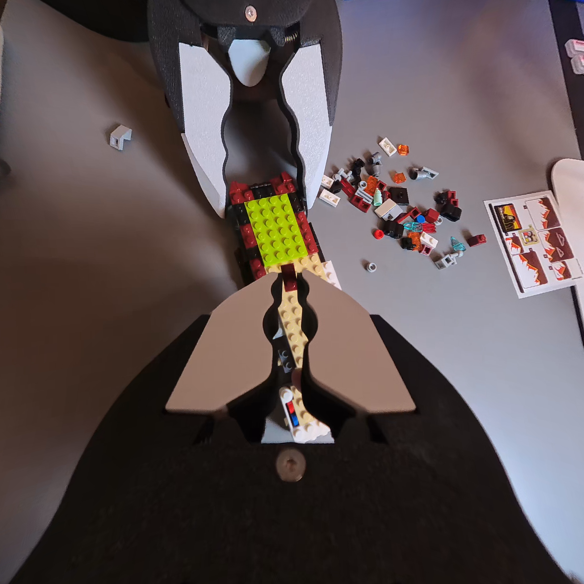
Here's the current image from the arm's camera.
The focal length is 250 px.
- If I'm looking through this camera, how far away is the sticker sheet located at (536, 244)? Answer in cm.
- 24.3 centimeters
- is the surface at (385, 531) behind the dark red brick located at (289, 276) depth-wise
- Nope
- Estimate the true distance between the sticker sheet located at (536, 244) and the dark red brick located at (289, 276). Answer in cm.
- 26.1 centimeters
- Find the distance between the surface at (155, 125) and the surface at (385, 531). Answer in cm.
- 26.2 centimeters
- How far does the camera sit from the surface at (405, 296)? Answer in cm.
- 20.9 centimeters
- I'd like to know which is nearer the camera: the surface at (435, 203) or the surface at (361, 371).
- The surface at (361, 371)
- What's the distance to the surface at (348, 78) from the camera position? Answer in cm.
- 24.0 centimeters
